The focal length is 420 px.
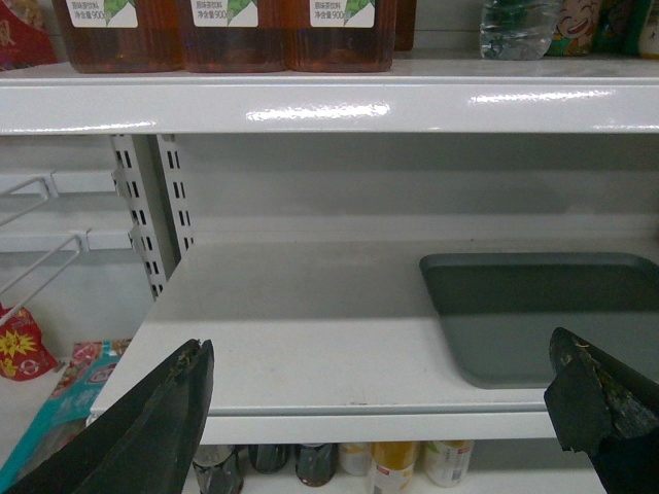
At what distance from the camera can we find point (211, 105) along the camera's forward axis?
0.25 metres

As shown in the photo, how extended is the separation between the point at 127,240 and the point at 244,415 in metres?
0.40

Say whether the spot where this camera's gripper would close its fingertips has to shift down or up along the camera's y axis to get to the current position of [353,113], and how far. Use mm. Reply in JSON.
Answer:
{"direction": "up", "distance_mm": 107}

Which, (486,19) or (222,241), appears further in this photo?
(222,241)

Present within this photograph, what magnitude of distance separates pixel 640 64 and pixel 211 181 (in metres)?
0.56

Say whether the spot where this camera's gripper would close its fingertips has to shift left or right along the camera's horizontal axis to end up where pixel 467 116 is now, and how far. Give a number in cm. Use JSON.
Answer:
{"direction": "right", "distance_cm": 6.8}

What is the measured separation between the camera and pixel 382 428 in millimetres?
405

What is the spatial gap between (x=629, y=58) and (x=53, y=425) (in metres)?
0.87

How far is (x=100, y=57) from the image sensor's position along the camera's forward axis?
28.7 cm

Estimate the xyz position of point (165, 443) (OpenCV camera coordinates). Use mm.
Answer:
(-33, 36, 79)

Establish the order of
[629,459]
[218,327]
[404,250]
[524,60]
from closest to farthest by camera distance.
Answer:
[629,459], [524,60], [218,327], [404,250]

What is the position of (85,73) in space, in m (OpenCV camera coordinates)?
(-0.176, -0.126, 0.289)

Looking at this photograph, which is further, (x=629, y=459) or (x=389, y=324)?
(x=389, y=324)

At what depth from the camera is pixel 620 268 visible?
62.3 cm

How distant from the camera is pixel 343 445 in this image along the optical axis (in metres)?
0.63

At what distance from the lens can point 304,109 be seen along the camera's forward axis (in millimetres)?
247

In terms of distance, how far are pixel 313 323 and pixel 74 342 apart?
58.1 centimetres

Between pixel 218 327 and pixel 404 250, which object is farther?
pixel 404 250

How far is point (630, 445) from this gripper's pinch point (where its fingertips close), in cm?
5.2

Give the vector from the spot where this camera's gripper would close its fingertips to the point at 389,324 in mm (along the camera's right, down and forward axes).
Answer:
(54, 64, 415)

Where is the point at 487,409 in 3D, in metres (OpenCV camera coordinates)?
(0.145, 0.151, 0.405)

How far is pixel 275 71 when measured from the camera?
0.29m

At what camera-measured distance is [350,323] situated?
51.9 centimetres

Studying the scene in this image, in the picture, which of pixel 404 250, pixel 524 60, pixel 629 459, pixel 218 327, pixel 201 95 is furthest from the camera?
pixel 404 250

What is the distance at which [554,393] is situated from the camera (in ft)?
0.33

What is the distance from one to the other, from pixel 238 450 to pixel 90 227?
42.7 centimetres

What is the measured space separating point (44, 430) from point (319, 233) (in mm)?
515
